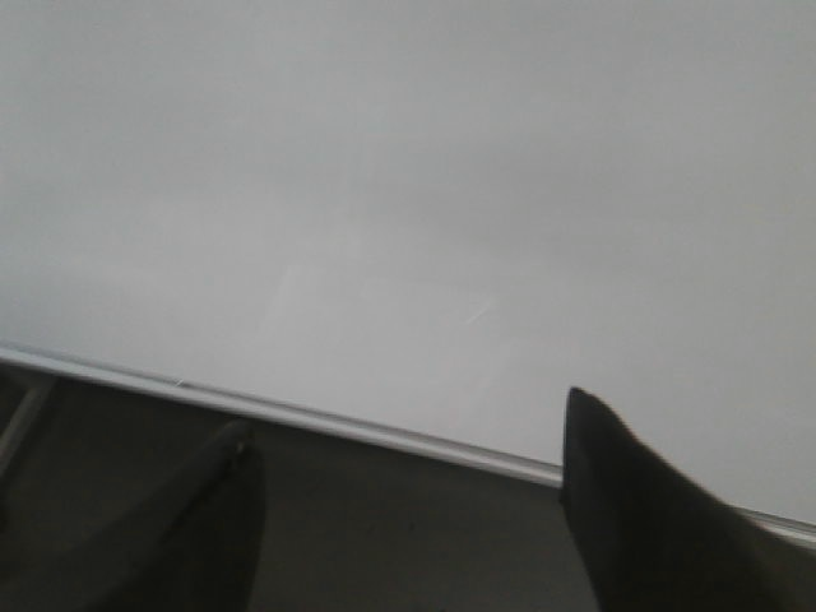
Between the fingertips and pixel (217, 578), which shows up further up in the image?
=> the fingertips
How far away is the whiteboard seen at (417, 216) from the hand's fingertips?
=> 24.7 centimetres
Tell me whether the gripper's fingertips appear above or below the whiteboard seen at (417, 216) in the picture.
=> below
